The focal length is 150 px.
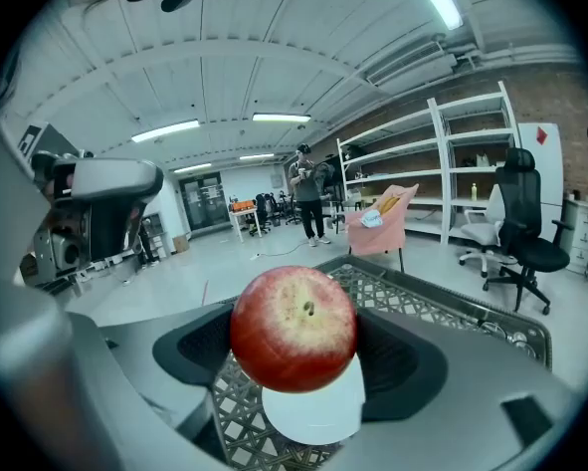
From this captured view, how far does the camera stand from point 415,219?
2.095 m

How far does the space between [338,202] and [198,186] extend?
4.911 metres

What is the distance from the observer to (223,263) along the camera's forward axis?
2.366m

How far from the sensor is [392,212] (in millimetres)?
1082

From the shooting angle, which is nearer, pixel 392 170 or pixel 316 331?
pixel 316 331

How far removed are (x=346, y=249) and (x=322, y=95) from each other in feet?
9.184

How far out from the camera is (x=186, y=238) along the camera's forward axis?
372.6 centimetres

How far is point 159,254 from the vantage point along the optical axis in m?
3.160

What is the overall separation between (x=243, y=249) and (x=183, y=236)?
2.166 metres

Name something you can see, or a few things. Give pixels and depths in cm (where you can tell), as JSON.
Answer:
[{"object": "apple", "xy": [293, 329], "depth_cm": 6.7}, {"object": "plate", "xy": [317, 416]}]

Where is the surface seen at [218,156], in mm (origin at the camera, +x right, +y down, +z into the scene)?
(-2356, -2434, 4062)

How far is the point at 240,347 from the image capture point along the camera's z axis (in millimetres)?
68

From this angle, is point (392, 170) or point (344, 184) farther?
point (344, 184)

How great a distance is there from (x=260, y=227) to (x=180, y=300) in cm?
283.1

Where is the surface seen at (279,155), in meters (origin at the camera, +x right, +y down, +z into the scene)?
(-0.519, -2.735, 4.774)

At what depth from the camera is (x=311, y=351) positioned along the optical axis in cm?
6.3

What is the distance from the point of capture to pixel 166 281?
1.991 meters
